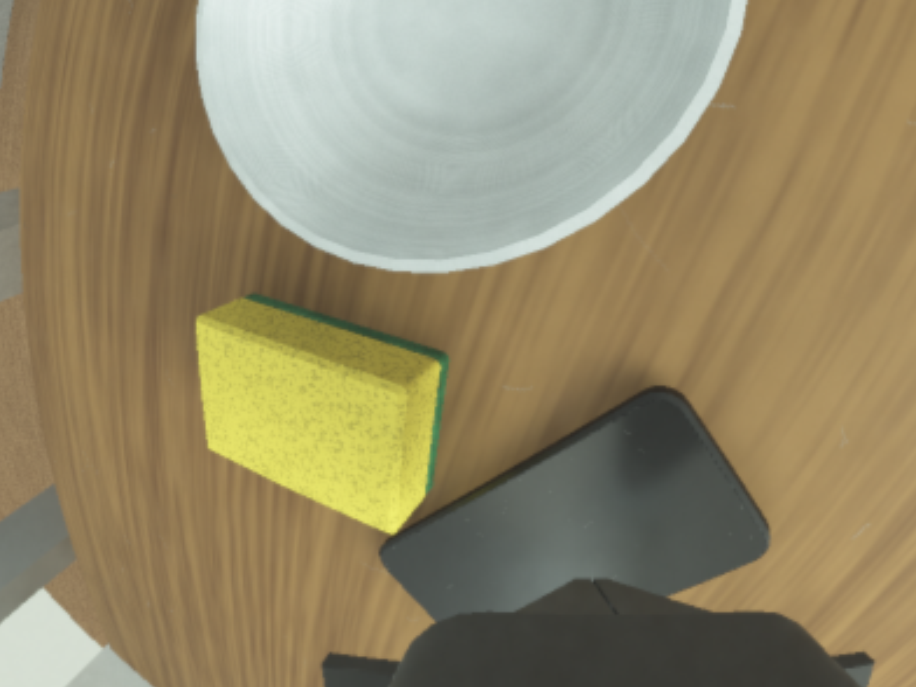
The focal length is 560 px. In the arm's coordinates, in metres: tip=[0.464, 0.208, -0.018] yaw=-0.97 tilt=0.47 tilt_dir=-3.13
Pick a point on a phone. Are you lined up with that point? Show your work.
Phone: at (587, 517)
Spot straight below the gripper: (611, 533)
Offset right in the picture ≈ -0.009 m
Offset up in the picture ≈ 0.004 m
Picture right, in the arm's axes = (cos(yaw), sin(yaw)) = (cos(-0.97), sin(-0.97)) = (0.565, -0.825)
Picture up, in the arm's axes = (-sin(yaw), cos(yaw)) = (0.825, 0.565)
Move = offset right × picture right + offset up × picture up = -0.009 × (0.565, -0.825) + 0.004 × (0.825, 0.565) = (-0.002, 0.010) m
New position = tip + move = (0.464, 0.208) + (-0.002, 0.010) = (0.462, 0.218) m
Length of the move = √((-0.002)² + 0.010²) = 0.010 m
Lined up (within 0.02 m)? 0.010 < 0.02, so yes
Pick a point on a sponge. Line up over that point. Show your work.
Sponge: at (323, 405)
Spot straight below the gripper: (611, 533)
Offset right in the picture ≈ -0.090 m
Offset up in the picture ≈ 0.044 m
Picture right, in the arm's axes = (cos(yaw), sin(yaw)) = (cos(-0.97), sin(-0.97)) = (0.565, -0.825)
Picture up, in the arm's axes = (-sin(yaw), cos(yaw)) = (0.825, 0.565)
Move = offset right × picture right + offset up × picture up = -0.090 × (0.565, -0.825) + 0.044 × (0.825, 0.565) = (-0.015, 0.099) m
New position = tip + move = (0.464, 0.208) + (-0.015, 0.099) = (0.449, 0.307) m
Length of the move = √((-0.015)² + 0.099²) = 0.100 m
Already lined up (within 0.02 m)? 0.100 ≥ 0.02, so no
